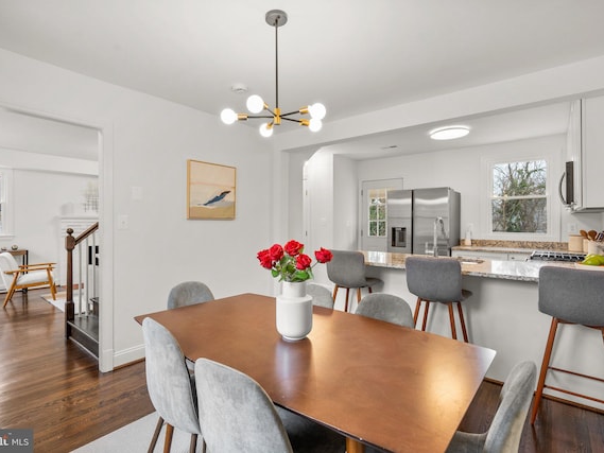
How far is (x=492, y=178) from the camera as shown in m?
4.98

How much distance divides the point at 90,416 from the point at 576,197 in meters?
3.78

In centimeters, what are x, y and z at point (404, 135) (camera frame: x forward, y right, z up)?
(440, 135, 120)

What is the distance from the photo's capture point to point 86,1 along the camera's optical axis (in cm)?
173

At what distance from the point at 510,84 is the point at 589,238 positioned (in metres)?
2.27

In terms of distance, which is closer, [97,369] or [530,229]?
[97,369]

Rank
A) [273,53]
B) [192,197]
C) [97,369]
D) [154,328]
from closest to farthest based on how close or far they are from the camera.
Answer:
[154,328], [273,53], [97,369], [192,197]

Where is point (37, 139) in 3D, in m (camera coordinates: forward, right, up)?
(4.65, -3.69, 1.22)

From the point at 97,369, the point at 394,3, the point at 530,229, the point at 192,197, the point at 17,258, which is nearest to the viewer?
the point at 394,3

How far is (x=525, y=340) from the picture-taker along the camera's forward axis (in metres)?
2.45

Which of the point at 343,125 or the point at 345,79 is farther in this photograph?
the point at 343,125

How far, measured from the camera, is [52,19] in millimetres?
1894

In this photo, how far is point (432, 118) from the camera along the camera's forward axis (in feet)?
9.92

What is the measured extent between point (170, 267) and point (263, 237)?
1.25 m

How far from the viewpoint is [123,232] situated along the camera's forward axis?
112 inches

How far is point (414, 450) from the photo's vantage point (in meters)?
0.79

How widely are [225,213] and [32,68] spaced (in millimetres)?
1962

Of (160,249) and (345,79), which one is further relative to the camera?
(160,249)

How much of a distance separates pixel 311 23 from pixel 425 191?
3.51m

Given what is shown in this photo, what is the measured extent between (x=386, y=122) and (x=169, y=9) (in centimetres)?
217

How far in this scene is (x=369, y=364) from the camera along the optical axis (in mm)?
1273

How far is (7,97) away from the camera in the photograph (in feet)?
7.35

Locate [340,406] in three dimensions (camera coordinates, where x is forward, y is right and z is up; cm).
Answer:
(98, 11, -53)
